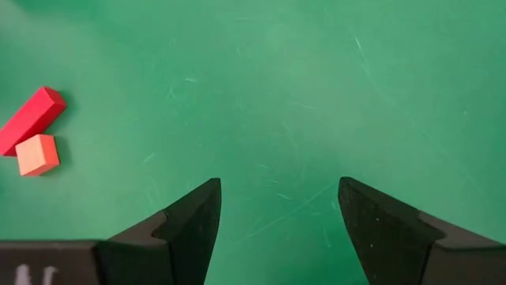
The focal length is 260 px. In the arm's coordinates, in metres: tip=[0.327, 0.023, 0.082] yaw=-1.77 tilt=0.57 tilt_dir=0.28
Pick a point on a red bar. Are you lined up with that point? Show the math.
Red bar: pixel (41, 110)
Going straight down, the gripper lands at: (300, 184)
Gap right in the image ~ -0.241 m
Gap up in the image ~ 0.068 m
Image right, in the arm's axes = (cos(yaw), sin(yaw)) = (cos(-1.77), sin(-1.77)) = (-0.198, -0.980)
Image up, in the arm's axes = (-sin(yaw), cos(yaw)) = (0.980, -0.198)
Move = gap right * image right + gap up * image up = -0.241 * (-0.198, -0.980) + 0.068 * (0.980, -0.198) = (0.114, 0.223) m
New position = tip + move = (0.327, 0.023) + (0.114, 0.223) = (0.441, 0.246) m
Distance to move = sqrt(0.114**2 + 0.223**2) = 0.250 m
Lined up (within 0.02 m)? 0.250 >= 0.02, so no
